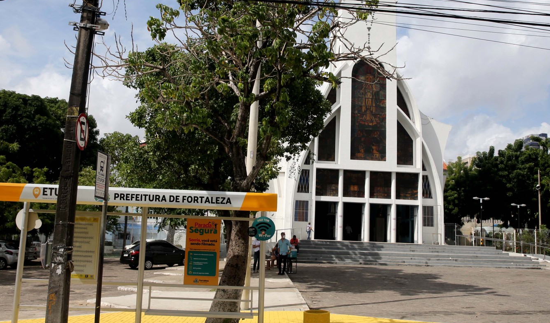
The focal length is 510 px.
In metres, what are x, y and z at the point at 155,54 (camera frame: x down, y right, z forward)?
(-3.42, -3.81, 16.15)

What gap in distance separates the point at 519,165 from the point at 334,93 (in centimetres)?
1975

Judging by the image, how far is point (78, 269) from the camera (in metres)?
8.44

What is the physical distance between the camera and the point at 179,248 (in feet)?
87.3

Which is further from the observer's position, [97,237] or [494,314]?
[494,314]

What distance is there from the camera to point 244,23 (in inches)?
375

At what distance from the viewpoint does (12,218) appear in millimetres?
25857

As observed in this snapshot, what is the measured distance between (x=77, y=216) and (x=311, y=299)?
8226mm

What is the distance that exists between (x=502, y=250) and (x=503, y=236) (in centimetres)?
519

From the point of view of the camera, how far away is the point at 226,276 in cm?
930

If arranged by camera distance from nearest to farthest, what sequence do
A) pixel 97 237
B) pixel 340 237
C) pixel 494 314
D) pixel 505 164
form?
1. pixel 97 237
2. pixel 494 314
3. pixel 340 237
4. pixel 505 164

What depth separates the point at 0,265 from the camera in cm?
2425

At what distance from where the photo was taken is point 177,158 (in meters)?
18.6

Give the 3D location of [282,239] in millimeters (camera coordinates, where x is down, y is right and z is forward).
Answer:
(3258, 320, 21497)

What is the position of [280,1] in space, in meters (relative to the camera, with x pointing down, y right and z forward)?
(-2.69, 0.09, 8.52)

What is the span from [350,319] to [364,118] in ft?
101

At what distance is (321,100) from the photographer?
18.7 m

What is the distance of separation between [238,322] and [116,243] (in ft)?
130

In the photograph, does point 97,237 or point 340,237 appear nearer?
point 97,237

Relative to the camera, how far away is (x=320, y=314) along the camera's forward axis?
8652 mm

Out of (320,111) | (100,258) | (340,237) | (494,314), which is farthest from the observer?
(340,237)

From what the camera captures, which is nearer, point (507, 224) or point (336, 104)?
point (336, 104)

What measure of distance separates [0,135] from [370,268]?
25.4 meters
